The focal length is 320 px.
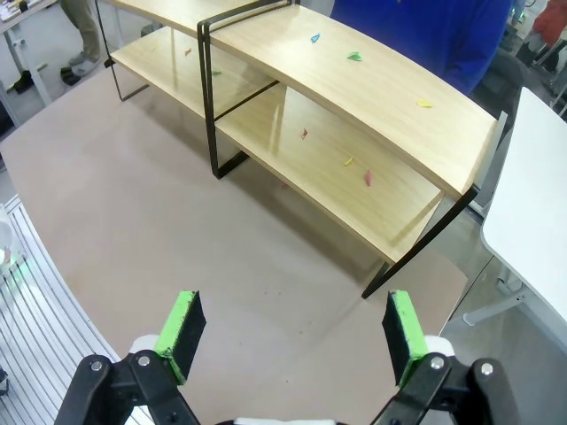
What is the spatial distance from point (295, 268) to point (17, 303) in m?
0.735

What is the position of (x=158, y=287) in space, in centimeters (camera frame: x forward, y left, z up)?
(55.7, 23.5, -12.8)

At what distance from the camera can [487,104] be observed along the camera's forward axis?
180.1 centimetres

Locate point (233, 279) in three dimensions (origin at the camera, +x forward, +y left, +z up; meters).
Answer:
(0.582, 0.093, -0.112)

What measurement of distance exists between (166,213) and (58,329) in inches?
16.26

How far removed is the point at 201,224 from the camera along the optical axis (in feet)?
2.069

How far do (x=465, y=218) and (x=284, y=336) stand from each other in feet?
4.842

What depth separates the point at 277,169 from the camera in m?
0.514

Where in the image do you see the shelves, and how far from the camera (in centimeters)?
[371,96], 35.6 centimeters

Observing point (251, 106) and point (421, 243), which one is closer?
point (421, 243)

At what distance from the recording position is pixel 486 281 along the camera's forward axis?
140.9 centimetres

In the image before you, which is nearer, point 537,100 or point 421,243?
point 421,243

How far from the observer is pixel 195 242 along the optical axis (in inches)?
24.05

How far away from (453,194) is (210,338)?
44.4 centimetres

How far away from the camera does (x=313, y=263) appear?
61.4cm

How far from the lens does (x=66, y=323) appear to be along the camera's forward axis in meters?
0.616

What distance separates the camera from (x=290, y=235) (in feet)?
2.101

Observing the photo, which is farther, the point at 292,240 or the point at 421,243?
the point at 292,240
